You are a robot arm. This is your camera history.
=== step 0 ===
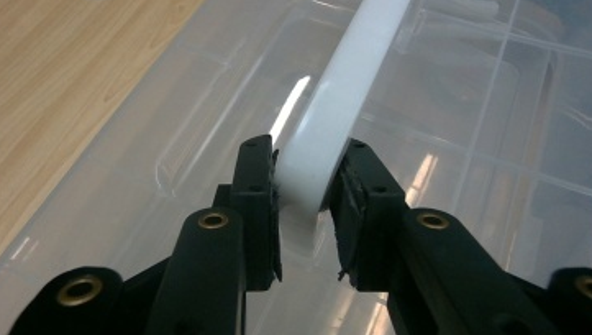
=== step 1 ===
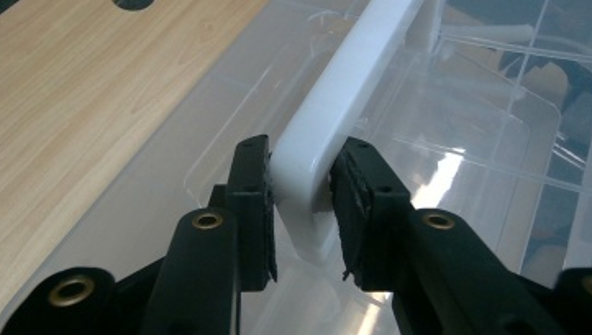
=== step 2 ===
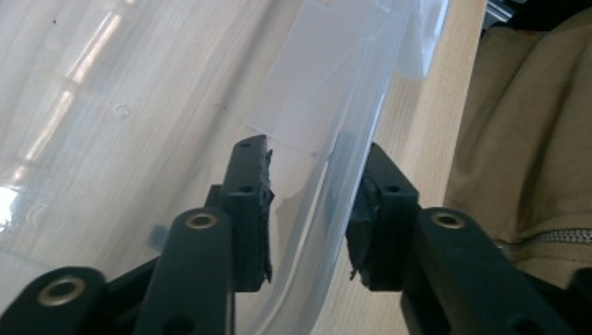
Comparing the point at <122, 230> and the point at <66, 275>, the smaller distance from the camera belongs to the point at <66, 275>.
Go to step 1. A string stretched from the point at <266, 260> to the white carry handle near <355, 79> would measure 6.2 cm.
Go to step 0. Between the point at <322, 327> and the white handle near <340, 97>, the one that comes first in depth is the white handle near <340, 97>.
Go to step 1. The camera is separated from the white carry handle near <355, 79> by 11.3 cm.
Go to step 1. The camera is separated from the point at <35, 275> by 28.0 cm.
